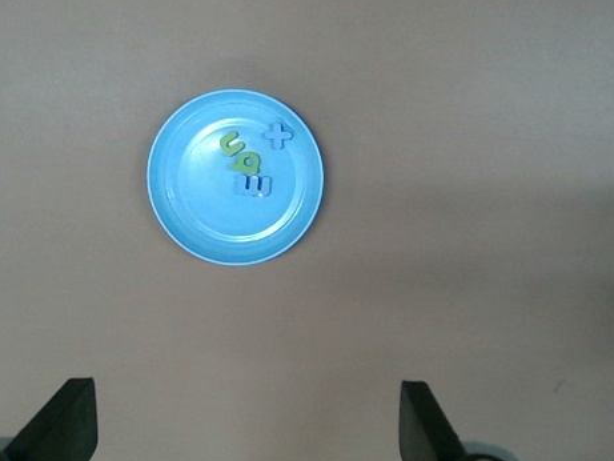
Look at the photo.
Would pixel 344,328 be more than 0.4m from the camera in this shot?
A: Yes
B: No
A: Yes

How far away from the viewer does pixel 545,120 sit?
A: 0.60m
B: 0.21m
C: 0.36m
D: 0.12m
A: 0.60m

What's the camera's distance to pixel 88,5?
A: 0.56m
B: 1.13m
A: 0.56m

